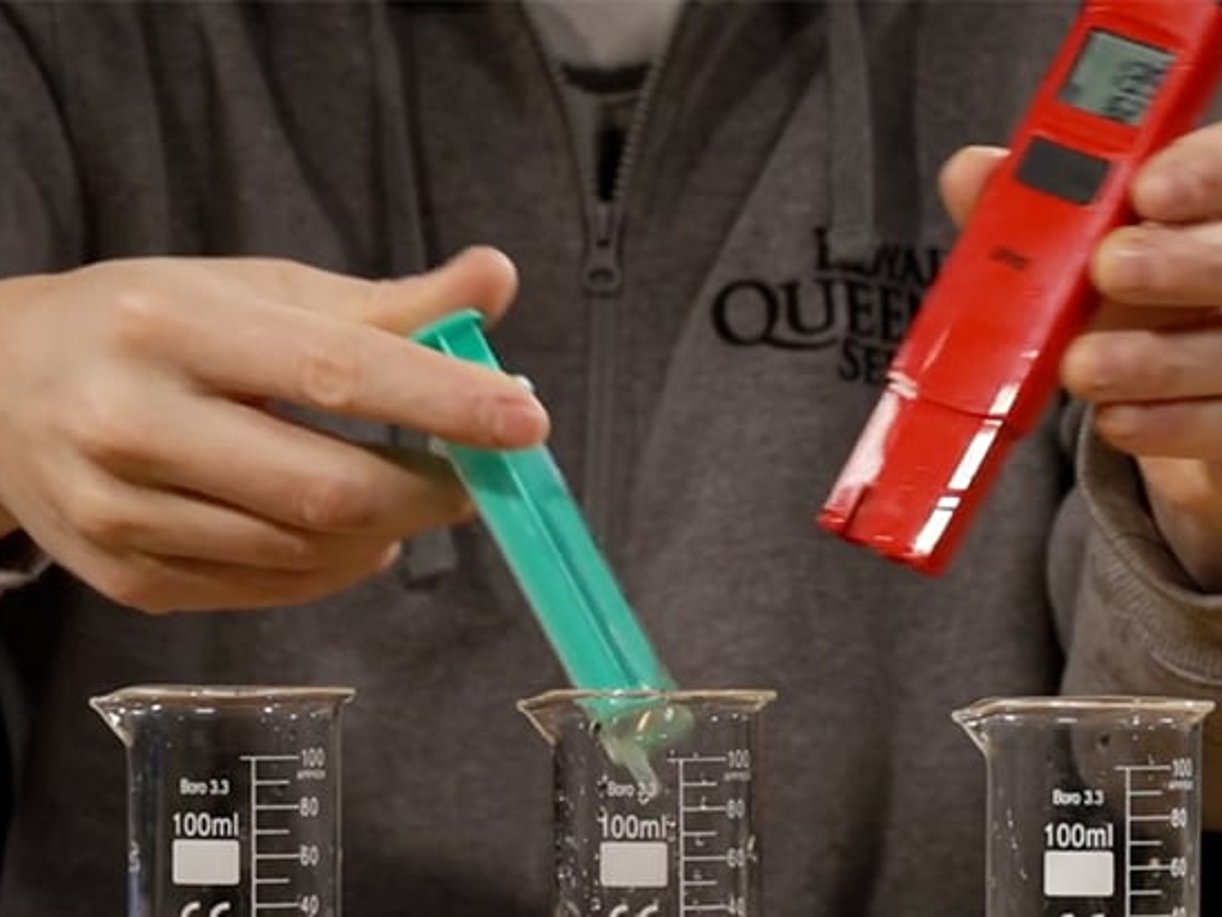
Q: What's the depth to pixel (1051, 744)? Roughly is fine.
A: 77 cm
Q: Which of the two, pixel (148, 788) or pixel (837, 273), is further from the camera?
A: pixel (837, 273)
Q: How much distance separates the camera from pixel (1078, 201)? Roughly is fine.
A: 81 cm
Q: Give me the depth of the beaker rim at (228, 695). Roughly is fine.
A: 79 cm
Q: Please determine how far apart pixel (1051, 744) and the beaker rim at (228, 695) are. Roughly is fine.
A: 18 cm
